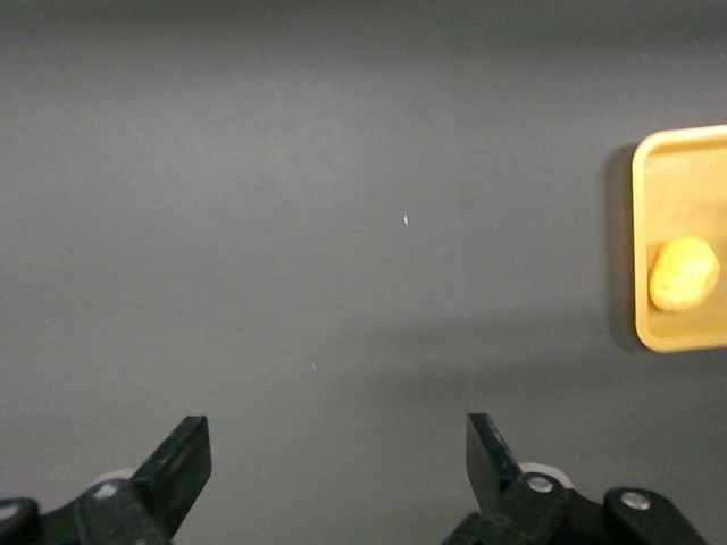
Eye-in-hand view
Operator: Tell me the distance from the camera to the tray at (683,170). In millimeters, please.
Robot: 537
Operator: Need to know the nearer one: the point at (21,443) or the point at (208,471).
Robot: point at (208,471)
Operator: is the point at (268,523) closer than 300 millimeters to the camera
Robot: No
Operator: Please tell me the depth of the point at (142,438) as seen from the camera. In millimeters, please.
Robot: 573
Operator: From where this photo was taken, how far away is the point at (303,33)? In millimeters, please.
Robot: 514
